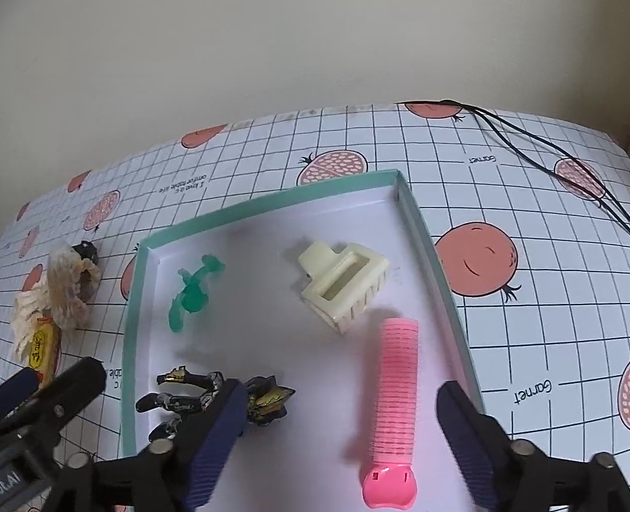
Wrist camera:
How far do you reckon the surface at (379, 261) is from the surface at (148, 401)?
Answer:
Around 180 millimetres
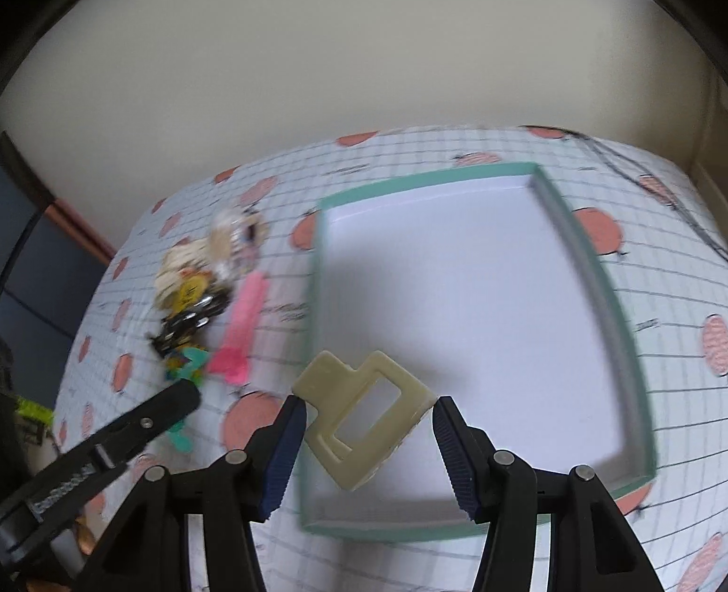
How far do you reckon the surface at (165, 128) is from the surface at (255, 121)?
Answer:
Around 287 millimetres
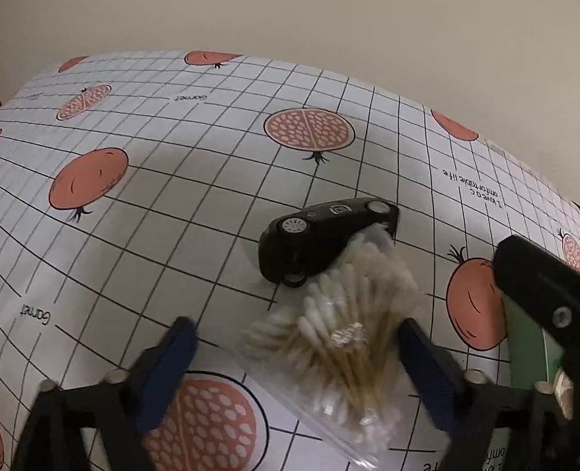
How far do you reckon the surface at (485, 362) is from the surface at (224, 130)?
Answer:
Around 241 millimetres
